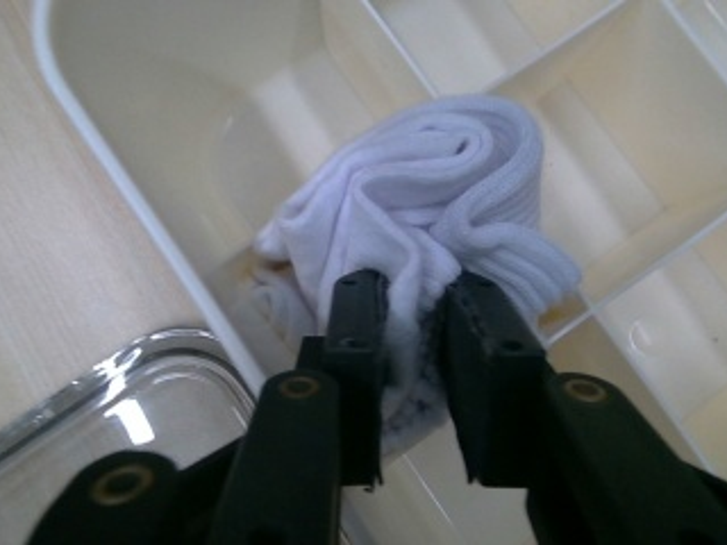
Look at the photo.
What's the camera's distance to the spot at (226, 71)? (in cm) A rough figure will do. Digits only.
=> 17
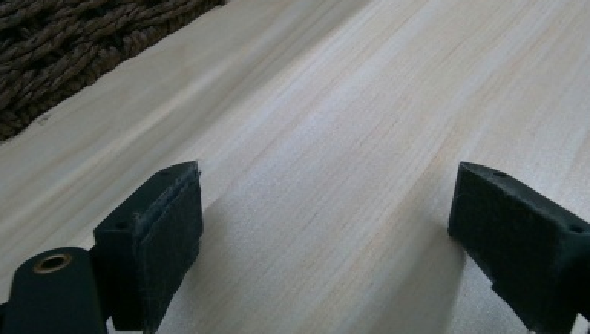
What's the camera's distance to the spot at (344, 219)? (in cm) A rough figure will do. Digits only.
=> 11
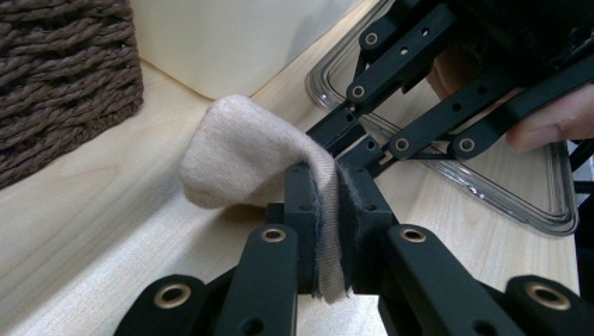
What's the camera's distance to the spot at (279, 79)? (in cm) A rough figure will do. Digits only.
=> 21
